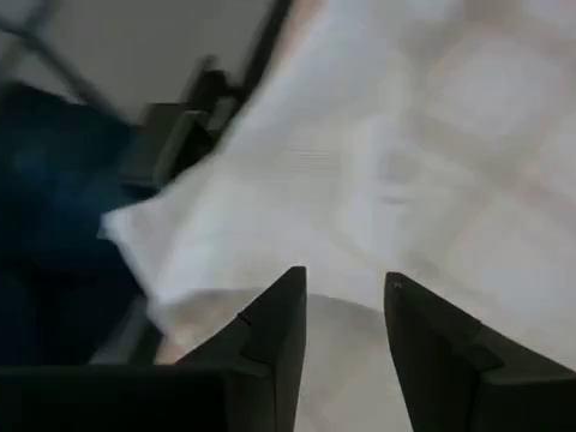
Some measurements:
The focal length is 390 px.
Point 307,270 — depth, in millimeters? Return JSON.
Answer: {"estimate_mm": 187}
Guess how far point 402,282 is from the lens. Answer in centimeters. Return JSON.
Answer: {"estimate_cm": 9.5}
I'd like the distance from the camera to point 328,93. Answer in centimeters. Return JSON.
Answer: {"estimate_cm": 22.6}
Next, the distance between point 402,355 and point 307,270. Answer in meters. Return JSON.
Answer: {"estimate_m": 0.101}
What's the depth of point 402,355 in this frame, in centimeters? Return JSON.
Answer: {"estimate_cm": 8.8}
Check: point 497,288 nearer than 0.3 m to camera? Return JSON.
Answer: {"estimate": true}
